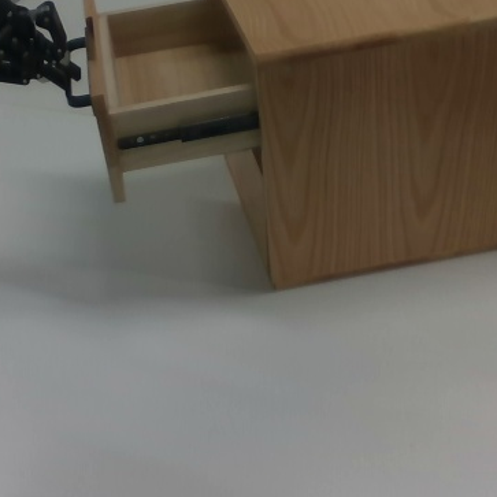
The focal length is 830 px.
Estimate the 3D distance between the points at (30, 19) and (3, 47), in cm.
4.8
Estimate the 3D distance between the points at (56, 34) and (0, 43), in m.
0.067
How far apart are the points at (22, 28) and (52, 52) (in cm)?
5.2
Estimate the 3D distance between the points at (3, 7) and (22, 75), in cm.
10.3
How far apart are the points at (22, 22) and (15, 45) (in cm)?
3.0
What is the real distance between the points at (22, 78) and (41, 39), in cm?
5.6
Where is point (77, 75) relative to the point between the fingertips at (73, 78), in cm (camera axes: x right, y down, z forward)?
0.6, -0.2, -1.4
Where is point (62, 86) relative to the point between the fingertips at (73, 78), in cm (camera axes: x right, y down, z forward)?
-1.3, 1.1, -0.6
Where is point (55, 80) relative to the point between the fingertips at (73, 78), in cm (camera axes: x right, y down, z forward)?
-2.0, 0.3, -1.6
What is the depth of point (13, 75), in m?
1.008
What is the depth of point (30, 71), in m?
1.005
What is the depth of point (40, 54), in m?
0.979
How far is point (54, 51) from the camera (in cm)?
99.0
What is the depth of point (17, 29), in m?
0.957
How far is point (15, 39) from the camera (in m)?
0.957
